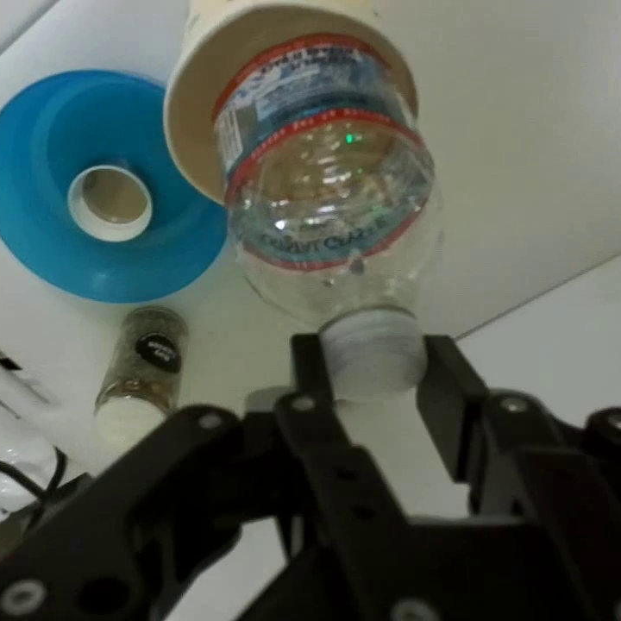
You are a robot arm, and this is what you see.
Input: The spice jar at (135,402) width, in millimetres? Reply in plain English.
Output: About 40 millimeters, judging by the image.
Input: Need to know the nearer one: the spice jar at (135,402) or the bottle at (331,201). Reply in plain English.
Output: Looks like the bottle.
